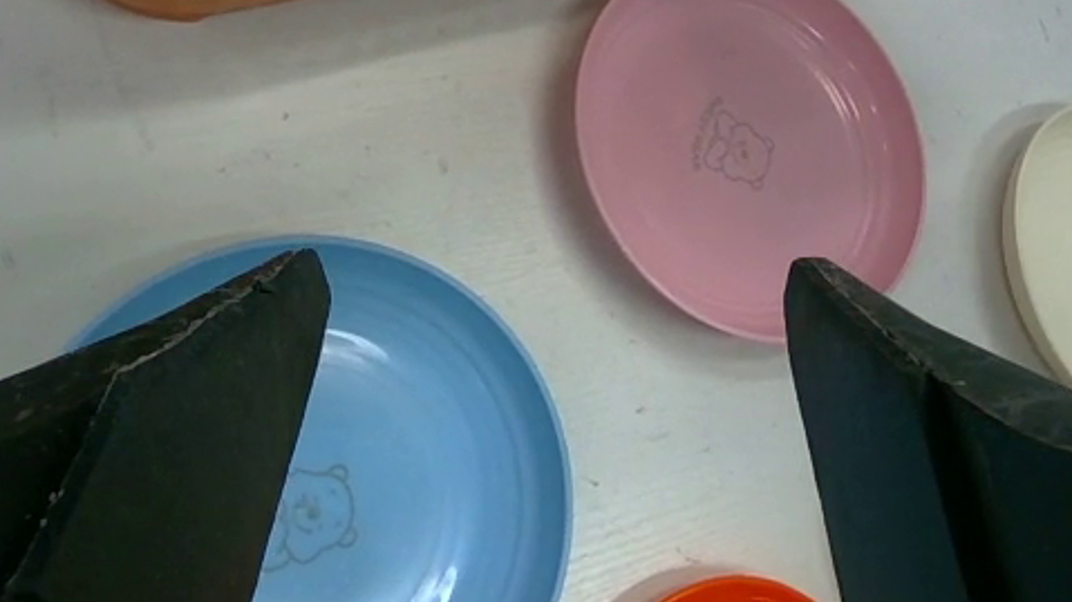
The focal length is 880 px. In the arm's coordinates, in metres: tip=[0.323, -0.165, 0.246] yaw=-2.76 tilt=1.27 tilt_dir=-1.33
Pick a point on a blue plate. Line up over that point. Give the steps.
Blue plate: at (412, 571)
Going straight down, the gripper lands at: (338, 403)
Error right in the picture ≈ 0.035 m
Error up in the picture ≈ -0.061 m
Picture right, in the arm's axes = (cos(yaw), sin(yaw)) = (cos(-2.76), sin(-2.76)) = (-0.928, -0.372)
Picture up, in the arm's axes = (-sin(yaw), cos(yaw)) = (0.372, -0.928)
Move = error right · picture right + error up · picture up = 0.035 · (-0.928, -0.372) + (-0.061) · (0.372, -0.928) = (-0.055, 0.044) m
Goal = tip + move = (0.323, -0.165) + (-0.055, 0.044) = (0.268, -0.121) m
Distance to move = √((-0.055)² + 0.044²) = 0.070 m
Lined up before moving (within 0.02 m)? 0.070 ≥ 0.02, so no
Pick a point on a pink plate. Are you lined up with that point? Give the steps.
Pink plate: at (750, 144)
Going straight down, the gripper lands at: (338, 403)
Error right in the picture ≈ 0.192 m
Error up in the picture ≈ 0.137 m
Picture right, in the arm's axes = (cos(yaw), sin(yaw)) = (cos(-2.76), sin(-2.76)) = (-0.928, -0.372)
Picture up, in the arm's axes = (-sin(yaw), cos(yaw)) = (0.372, -0.928)
Move = error right · picture right + error up · picture up = 0.192 · (-0.928, -0.372) + 0.137 · (0.372, -0.928) = (-0.127, -0.199) m
Goal = tip + move = (0.323, -0.165) + (-0.127, -0.199) = (0.196, -0.364) m
Distance to move = √((-0.127)² + (-0.199)²) = 0.236 m
Lined up (within 0.02 m)? 0.236 ≥ 0.02, so no
